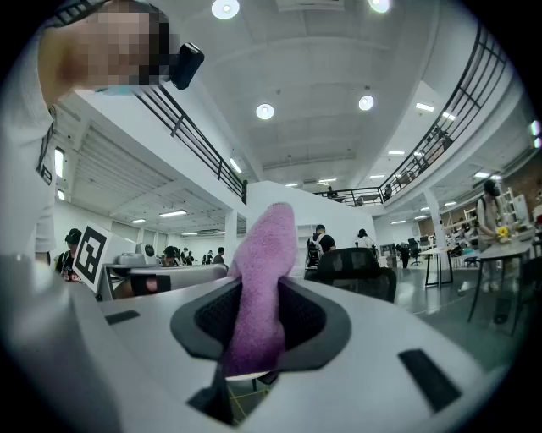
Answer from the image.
Q1. How far does the camera sit from point 333,153 in m? Just the number.
A1. 5.18

Q2. Depth reading at the chair located at 355,266 in m? Just the number.
A2. 0.52

Q3. How far away does point 351,177 sit from the point where this was shot in m? Just the number.
A3. 6.20

Q4. How far does the camera sit from point 298,108 in m? Just the number.
A4. 3.43

